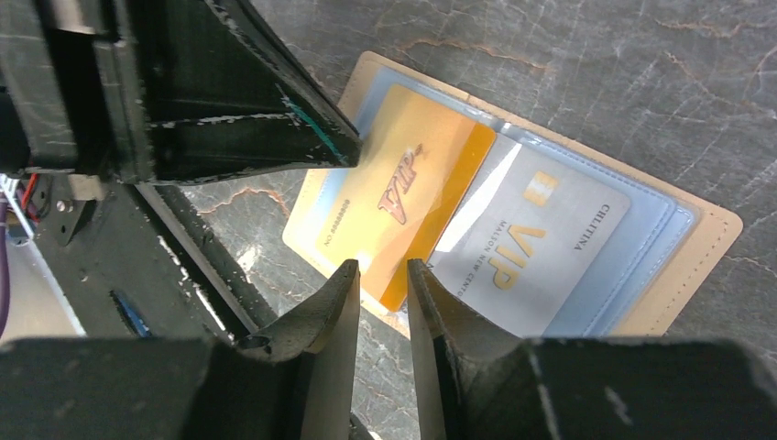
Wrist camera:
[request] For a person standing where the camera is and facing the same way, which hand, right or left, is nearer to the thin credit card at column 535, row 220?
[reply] right
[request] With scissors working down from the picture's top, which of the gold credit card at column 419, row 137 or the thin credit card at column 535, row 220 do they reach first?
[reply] the gold credit card
